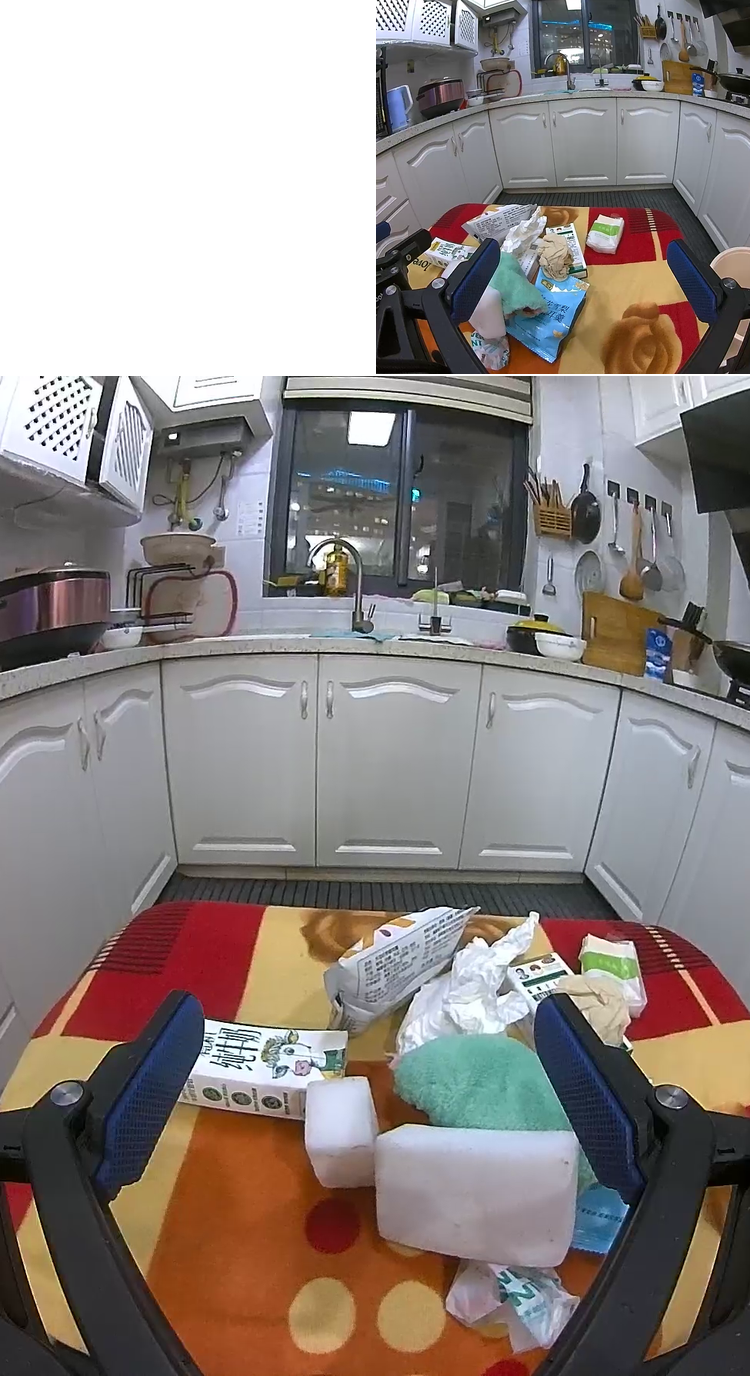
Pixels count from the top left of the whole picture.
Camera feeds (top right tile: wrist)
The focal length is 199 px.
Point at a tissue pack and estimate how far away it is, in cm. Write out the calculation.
Location: (606, 234)
Edge pixels: (589, 230), (621, 237)
Apparent size = √((621 − 589)² + (237 − 230)²) = 33 px
Actual size ≈ 5.7 cm
Distance = focal length × actual size / apparent size = 199 × 5.7 / 33 = 34.4 cm
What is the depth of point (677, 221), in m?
1.146
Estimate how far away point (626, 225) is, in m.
0.392
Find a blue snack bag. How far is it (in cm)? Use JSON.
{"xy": [551, 319], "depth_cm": 18.8}
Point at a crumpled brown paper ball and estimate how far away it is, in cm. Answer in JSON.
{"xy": [556, 255], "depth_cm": 24.6}
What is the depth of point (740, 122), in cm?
61.3
